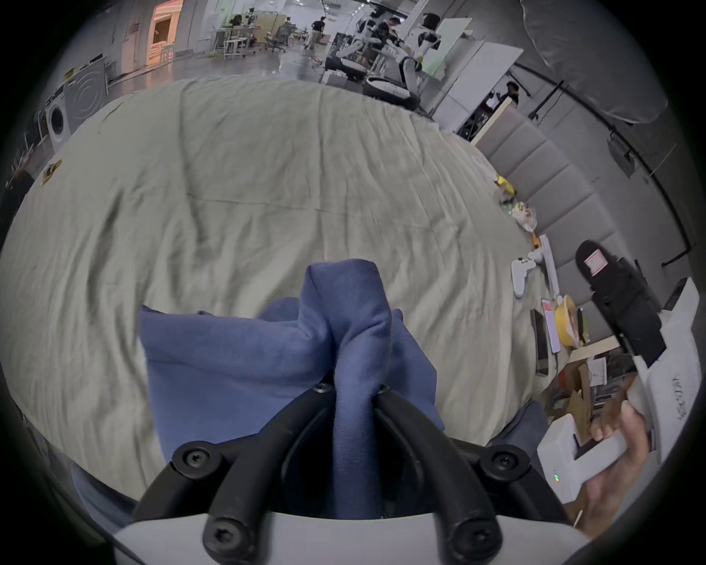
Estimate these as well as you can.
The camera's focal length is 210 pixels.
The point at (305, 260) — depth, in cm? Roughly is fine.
~23 cm
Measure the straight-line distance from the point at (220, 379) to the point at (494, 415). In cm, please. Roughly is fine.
~36 cm
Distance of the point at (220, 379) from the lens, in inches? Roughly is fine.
~5 in
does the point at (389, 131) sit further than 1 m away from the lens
no
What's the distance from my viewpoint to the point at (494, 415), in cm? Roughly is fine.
~23 cm
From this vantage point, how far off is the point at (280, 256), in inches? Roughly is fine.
~9 in
